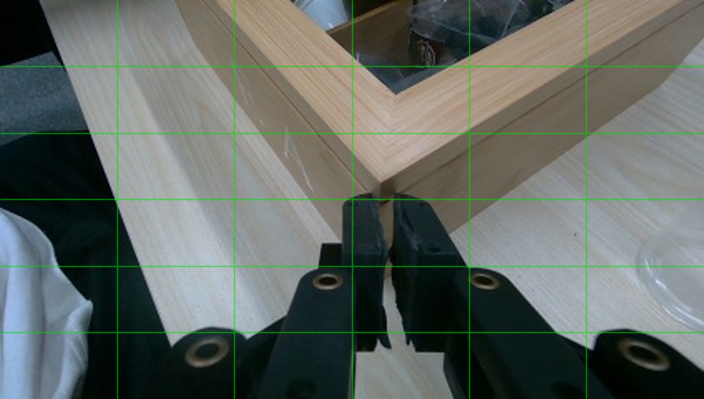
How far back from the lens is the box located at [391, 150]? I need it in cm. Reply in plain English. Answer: Approximately 9.1 cm.
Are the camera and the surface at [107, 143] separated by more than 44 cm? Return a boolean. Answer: False
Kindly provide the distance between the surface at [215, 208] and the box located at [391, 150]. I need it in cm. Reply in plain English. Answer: Somewhere around 13.5 cm.
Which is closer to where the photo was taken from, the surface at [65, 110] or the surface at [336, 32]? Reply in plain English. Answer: It looks like the surface at [336, 32] is nearer.
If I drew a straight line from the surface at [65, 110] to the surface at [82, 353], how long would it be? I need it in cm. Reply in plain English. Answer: Around 123.1 cm, point to point.
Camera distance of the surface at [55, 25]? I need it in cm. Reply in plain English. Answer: Estimated at 28.8 cm.
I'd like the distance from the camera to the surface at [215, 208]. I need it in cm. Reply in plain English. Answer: Somewhere near 19.5 cm.
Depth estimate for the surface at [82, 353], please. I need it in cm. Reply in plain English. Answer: 18.5 cm, roughly.
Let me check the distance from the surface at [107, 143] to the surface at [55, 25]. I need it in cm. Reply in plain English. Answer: Best guess: 15.1 cm.
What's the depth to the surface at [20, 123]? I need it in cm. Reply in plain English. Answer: It's roughly 107.6 cm from the lens.
